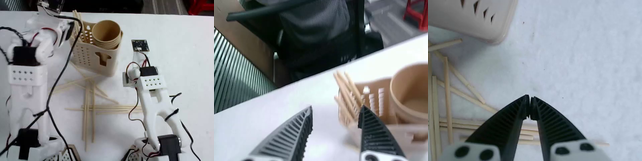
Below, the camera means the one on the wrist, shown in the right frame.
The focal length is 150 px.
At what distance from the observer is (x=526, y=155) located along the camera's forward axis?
201 mm

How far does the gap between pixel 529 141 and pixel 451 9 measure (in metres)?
0.169

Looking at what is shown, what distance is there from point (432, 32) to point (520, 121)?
0.536 feet

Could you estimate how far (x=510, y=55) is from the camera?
0.596 feet

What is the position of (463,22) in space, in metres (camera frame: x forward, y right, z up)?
(0.094, -0.047, 0.036)

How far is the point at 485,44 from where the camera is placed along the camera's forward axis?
18.1 centimetres

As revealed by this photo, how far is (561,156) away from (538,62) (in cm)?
12.4

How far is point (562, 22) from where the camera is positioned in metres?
0.172

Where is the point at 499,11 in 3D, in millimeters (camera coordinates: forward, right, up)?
(138, -36, 63)

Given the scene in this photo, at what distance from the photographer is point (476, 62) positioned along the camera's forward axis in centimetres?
18.6

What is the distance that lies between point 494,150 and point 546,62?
12.4 cm

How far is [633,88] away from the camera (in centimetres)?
17.8

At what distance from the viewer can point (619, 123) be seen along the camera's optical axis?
0.186 m

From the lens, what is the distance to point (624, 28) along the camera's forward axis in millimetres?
168

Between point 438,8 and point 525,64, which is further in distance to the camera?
point 525,64

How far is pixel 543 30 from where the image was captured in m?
0.174

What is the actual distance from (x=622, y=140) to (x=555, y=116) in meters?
0.133

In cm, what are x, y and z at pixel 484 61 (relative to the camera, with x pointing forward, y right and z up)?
(18.5, -6.6, 2.4)

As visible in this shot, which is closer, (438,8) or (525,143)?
(438,8)

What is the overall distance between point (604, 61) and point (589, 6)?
6.3 centimetres

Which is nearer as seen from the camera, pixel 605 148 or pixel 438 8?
pixel 438 8
